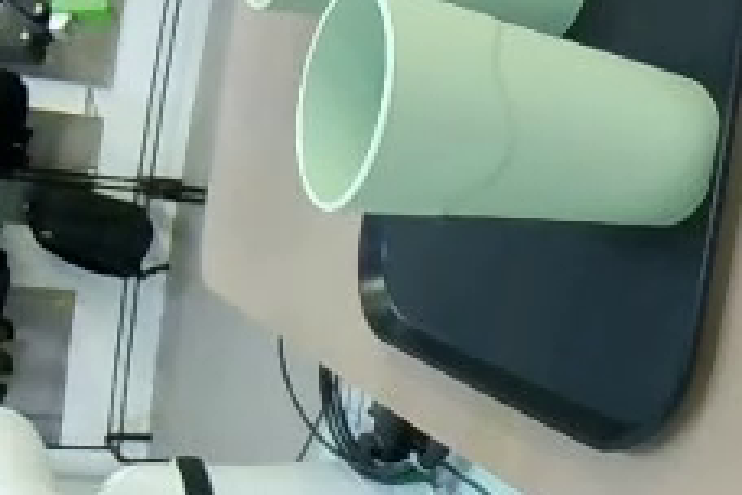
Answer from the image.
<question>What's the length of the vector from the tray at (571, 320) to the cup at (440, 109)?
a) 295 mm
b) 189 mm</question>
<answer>b</answer>
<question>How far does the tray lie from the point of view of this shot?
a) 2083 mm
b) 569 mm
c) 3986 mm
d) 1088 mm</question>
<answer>b</answer>
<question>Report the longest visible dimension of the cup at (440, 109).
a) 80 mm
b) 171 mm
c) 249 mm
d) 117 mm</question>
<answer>b</answer>
